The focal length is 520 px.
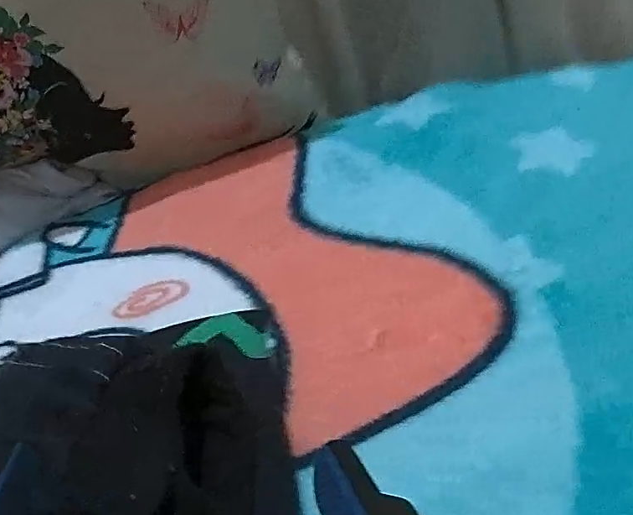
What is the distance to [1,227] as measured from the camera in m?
0.337

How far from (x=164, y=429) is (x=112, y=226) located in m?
0.232

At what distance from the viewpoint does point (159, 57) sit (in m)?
0.284

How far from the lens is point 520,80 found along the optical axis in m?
0.364

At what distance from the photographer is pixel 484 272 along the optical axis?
233 mm

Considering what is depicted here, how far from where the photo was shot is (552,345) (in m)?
0.192

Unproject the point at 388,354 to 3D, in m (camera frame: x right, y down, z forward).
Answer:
(0.031, 0.039, 0.210)

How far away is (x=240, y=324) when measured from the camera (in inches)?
8.07

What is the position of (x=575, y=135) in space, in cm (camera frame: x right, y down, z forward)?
(17.2, -7.9, 29.7)

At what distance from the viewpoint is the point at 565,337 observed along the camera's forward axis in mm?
193

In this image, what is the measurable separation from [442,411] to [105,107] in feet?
0.855

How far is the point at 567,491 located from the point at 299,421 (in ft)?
0.349

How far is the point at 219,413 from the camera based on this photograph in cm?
15.3

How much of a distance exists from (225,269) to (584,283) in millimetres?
183

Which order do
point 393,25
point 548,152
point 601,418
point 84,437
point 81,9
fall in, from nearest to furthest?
point 84,437, point 601,418, point 81,9, point 548,152, point 393,25

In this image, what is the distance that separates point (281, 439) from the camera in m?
0.167

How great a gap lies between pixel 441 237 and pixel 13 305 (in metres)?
0.271

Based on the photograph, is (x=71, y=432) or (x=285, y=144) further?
(x=285, y=144)

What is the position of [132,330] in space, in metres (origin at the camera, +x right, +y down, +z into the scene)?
(-0.096, 0.038, 0.255)

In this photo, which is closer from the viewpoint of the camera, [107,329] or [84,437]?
[84,437]

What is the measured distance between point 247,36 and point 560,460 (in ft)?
0.925

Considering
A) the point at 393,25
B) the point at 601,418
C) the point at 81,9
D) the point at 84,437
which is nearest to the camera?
the point at 84,437

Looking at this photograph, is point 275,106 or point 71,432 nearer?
point 71,432
